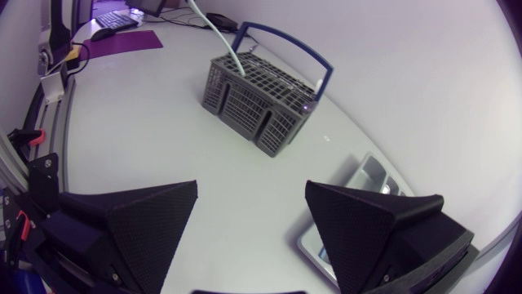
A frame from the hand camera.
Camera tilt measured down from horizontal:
43 deg
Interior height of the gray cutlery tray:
5 centimetres
